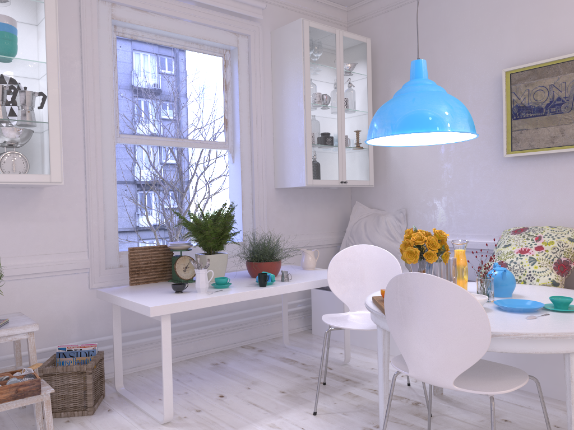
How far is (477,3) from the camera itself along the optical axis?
3.75 metres

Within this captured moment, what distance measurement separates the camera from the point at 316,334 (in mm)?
4141

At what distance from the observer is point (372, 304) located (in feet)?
7.45

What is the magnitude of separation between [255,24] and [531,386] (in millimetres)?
3248

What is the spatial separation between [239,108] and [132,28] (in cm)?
98

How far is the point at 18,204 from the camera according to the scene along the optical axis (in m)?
2.93

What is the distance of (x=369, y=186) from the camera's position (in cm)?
438

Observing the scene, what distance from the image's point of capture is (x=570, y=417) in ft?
5.74

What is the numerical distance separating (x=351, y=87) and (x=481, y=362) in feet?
9.14

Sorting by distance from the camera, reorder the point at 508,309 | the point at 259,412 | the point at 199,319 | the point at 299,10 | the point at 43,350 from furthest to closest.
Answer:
the point at 299,10 > the point at 199,319 > the point at 43,350 > the point at 259,412 > the point at 508,309

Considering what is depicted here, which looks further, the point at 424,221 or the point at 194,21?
the point at 424,221

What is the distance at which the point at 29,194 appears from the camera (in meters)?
2.97

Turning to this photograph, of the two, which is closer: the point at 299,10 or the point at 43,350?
the point at 43,350

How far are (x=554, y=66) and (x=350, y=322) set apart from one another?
7.20ft

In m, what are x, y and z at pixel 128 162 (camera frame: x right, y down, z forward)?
(-2.18, -0.73, 6.81)

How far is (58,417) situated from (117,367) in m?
0.44

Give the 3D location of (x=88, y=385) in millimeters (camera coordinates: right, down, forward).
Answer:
(-1050, 904, 2633)

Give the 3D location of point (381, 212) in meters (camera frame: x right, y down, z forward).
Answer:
(0.86, -0.02, 4.50)

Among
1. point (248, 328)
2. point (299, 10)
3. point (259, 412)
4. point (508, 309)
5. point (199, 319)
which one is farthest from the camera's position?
point (299, 10)

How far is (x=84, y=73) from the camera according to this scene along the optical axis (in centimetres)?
317

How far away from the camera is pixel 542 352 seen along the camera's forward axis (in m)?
1.73

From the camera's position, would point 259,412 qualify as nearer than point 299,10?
Yes

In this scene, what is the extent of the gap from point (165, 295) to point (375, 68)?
2.93 meters
